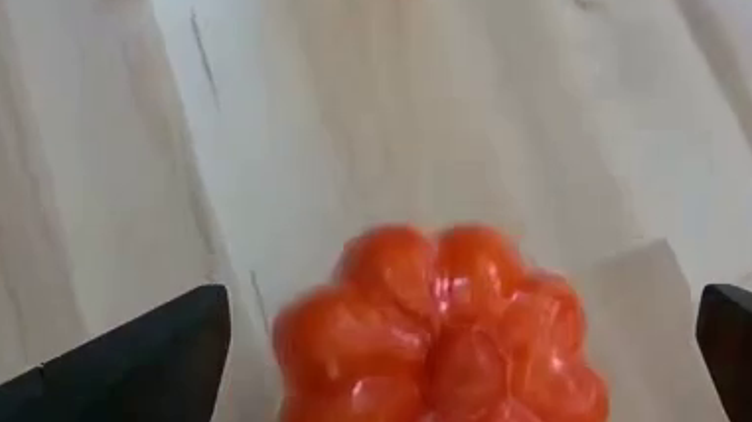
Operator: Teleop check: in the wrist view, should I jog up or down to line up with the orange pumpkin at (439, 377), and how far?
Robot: down 0.025m
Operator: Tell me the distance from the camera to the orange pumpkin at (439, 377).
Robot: 0.136m
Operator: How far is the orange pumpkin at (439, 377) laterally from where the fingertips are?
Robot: left 0.006m
